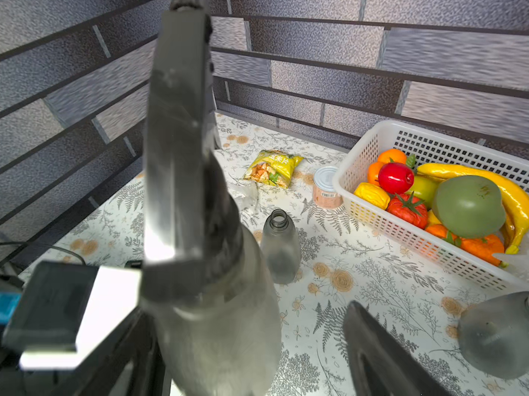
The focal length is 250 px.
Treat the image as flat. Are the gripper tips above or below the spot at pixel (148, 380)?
above
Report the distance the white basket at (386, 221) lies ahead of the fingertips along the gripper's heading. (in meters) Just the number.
0.317
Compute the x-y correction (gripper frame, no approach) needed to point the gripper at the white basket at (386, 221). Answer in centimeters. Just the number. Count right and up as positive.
25.9, -18.8
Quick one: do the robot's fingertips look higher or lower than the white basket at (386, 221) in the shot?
lower
